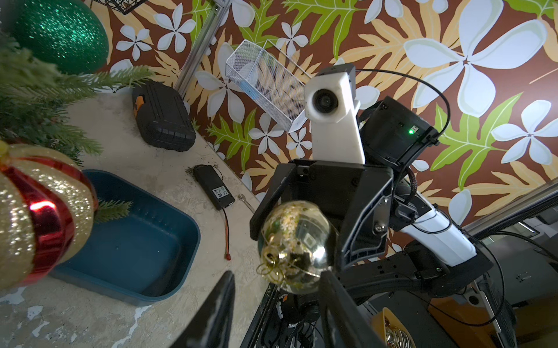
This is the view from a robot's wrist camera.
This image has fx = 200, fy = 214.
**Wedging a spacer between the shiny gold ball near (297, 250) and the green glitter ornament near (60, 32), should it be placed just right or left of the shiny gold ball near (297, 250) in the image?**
left

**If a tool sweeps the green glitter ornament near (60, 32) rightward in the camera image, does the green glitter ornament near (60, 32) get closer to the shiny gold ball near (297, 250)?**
yes

